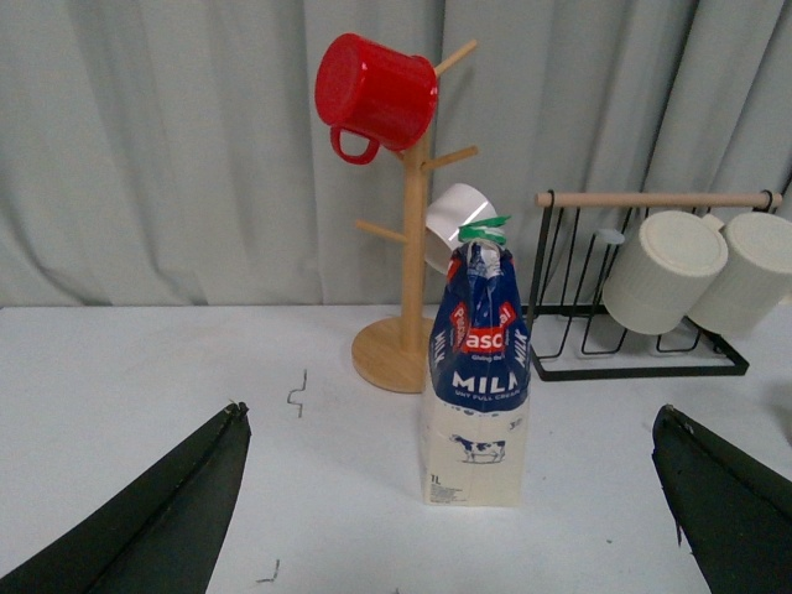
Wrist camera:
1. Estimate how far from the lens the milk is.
Approximately 302 mm.
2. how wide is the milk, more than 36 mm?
Yep.
